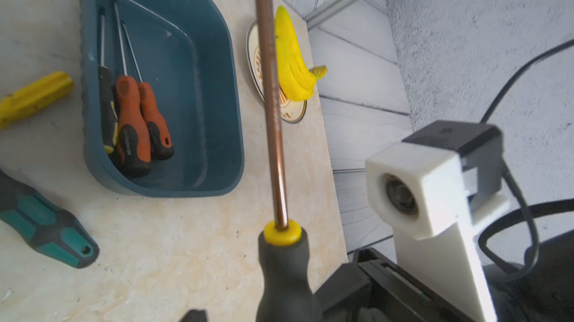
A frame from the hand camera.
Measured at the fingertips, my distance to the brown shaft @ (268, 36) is 89 mm.
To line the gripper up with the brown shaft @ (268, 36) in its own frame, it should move 2 mm left and 88 mm up.
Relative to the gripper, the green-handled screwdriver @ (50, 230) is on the left.
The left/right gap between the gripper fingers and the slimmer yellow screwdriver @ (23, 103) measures 202 mm left.
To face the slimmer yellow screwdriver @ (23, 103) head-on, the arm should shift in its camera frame up.
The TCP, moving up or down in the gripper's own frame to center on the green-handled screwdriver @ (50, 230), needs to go 33 mm down.
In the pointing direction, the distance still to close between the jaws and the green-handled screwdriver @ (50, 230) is 88 mm.
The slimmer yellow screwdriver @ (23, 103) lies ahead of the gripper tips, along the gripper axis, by 142 mm.
